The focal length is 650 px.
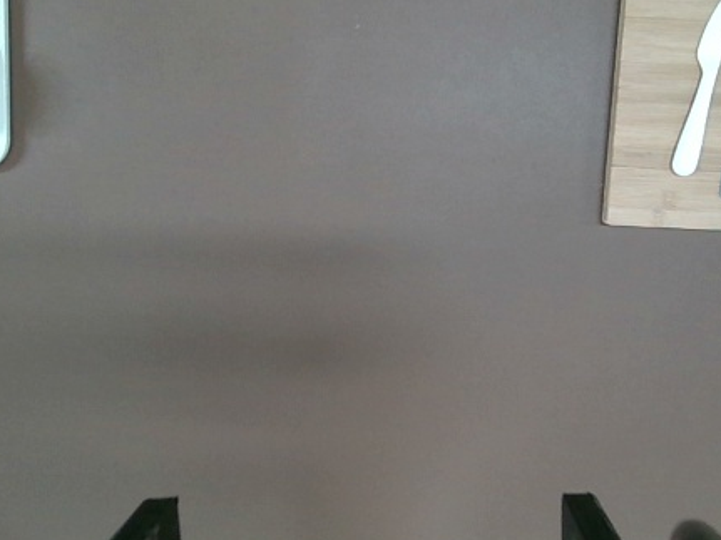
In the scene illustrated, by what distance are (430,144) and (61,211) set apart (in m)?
0.361

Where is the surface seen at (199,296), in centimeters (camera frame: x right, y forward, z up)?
(-15.6, 65.0, -2.6)

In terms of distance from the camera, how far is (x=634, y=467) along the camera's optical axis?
2.119 feet

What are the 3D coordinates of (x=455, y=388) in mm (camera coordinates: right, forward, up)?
(96, 646, -119)

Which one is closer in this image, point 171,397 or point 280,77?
point 280,77

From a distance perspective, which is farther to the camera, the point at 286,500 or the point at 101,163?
the point at 286,500

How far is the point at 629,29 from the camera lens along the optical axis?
56.6 cm

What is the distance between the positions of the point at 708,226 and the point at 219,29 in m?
0.493

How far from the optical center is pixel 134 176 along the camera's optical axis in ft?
2.079

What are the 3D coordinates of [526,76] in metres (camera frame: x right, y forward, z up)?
(0.153, 0.587, 0.179)

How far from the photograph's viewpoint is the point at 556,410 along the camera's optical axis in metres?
0.642

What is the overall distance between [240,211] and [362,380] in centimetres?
20.5

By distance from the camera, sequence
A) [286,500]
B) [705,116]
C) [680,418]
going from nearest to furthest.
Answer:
1. [705,116]
2. [680,418]
3. [286,500]

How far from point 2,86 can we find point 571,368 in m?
0.603

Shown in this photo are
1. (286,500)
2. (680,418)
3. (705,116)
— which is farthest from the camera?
(286,500)

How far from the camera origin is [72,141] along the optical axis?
0.632m

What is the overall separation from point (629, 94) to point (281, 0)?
12.97 inches

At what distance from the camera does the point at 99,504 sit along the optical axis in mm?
700

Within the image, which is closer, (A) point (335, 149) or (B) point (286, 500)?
(A) point (335, 149)

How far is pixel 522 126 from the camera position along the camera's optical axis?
0.595 metres

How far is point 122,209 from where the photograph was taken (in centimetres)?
64.0

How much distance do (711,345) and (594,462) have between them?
16.7 cm

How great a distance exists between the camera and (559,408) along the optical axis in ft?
2.103
